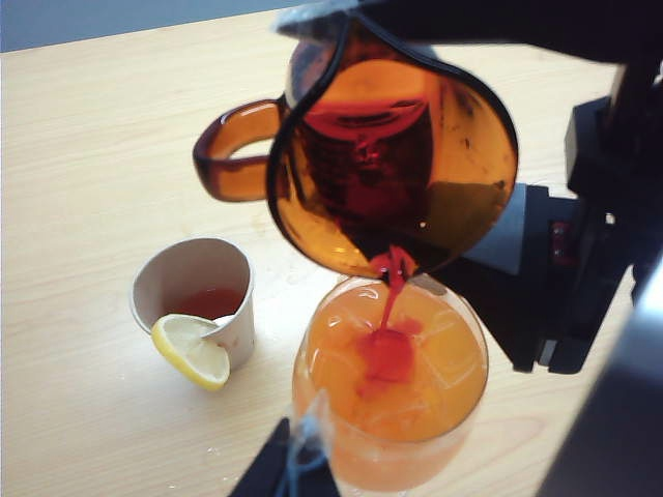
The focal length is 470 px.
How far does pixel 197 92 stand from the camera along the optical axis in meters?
0.536

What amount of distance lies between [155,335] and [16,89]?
445 millimetres

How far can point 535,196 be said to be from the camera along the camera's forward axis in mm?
157

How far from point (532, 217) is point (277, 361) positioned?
26.1 centimetres

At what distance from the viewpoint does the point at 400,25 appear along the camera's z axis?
0.326 ft

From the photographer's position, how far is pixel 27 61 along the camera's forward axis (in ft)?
1.846

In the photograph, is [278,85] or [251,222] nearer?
[251,222]

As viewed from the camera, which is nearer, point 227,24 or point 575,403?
point 575,403

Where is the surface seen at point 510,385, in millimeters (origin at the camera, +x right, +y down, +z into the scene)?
(128, 103, 357)

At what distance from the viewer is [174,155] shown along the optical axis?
0.482 m

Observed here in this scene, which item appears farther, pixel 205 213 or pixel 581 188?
pixel 205 213

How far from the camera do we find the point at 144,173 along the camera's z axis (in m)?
0.468

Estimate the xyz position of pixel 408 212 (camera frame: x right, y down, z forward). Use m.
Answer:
(0.019, -0.010, 0.129)

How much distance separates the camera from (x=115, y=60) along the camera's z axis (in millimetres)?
565

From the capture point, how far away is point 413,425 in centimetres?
15.5

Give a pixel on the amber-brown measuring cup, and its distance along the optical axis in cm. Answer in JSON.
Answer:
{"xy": [394, 155], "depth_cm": 12.4}

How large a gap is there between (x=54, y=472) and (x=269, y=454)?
31.9 cm

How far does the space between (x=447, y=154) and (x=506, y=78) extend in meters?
0.501
